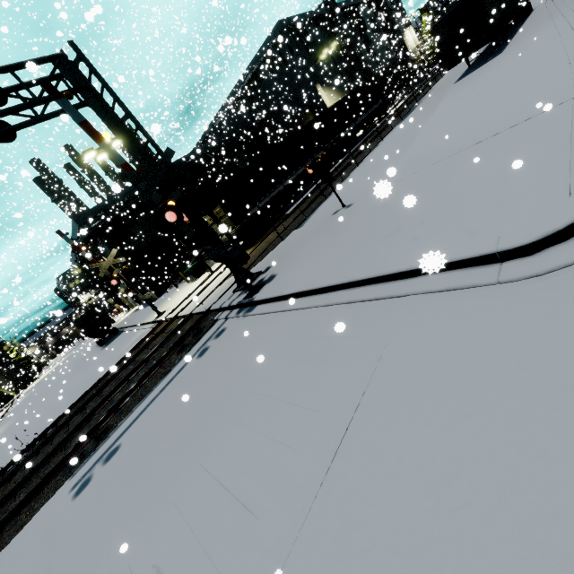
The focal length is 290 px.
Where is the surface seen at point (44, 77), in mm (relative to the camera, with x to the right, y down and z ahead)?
(-7225, -6237, 8547)

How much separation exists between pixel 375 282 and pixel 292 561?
4259mm

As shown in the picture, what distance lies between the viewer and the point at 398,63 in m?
53.2

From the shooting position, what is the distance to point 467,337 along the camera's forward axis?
136 inches

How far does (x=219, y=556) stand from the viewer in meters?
3.22

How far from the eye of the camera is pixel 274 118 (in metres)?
43.5

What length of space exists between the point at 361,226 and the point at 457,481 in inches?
264

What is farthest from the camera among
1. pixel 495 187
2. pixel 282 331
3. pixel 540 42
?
pixel 540 42

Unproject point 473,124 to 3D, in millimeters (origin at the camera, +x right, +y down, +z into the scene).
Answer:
(5976, -5202, 9172)

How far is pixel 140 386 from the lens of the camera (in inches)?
382

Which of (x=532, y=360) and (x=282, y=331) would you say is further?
(x=282, y=331)

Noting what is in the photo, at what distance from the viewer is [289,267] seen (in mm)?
9438

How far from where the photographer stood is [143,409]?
27.3 ft

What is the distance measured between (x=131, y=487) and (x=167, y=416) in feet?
5.39

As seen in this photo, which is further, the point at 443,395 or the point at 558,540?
the point at 443,395

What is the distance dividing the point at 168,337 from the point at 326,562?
453 inches

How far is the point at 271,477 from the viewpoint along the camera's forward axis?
3.64 metres

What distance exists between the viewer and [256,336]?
7418 millimetres

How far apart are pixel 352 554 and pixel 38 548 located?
729 cm

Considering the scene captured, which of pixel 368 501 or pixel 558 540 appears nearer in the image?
pixel 558 540

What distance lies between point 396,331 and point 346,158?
70.8ft

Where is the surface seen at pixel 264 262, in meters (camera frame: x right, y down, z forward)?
(-0.99, -1.07, 12.43)

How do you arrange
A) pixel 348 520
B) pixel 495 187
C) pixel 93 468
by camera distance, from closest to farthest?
1. pixel 348 520
2. pixel 495 187
3. pixel 93 468
